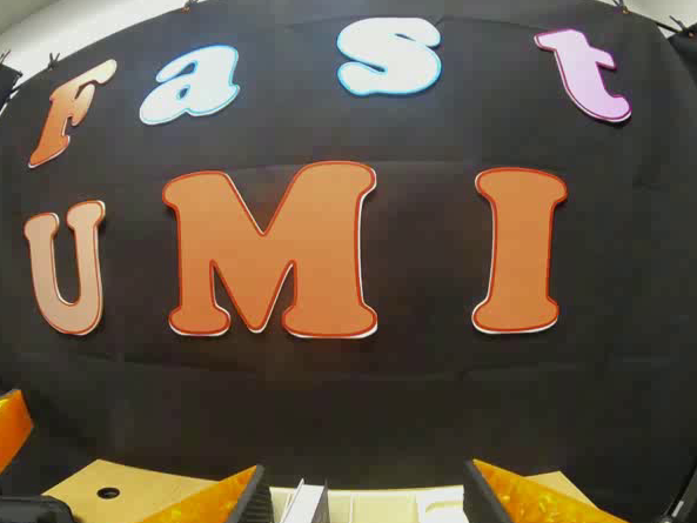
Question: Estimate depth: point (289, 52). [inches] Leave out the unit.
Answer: 23.2

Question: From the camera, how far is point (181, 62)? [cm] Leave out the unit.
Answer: 61.9

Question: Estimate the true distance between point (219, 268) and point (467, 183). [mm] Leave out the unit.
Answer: 410

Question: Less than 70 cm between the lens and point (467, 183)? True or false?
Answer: True

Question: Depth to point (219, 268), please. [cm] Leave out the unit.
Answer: 57.5

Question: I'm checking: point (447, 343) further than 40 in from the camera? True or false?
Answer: False

